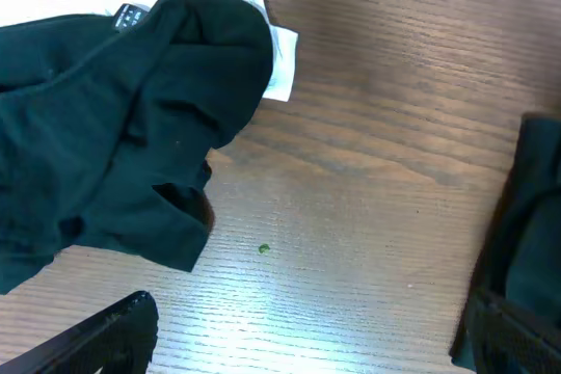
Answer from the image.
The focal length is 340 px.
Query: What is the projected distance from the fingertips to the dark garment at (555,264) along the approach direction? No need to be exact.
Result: 13 cm
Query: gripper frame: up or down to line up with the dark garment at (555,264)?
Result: Down
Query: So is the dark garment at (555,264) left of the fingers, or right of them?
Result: Right
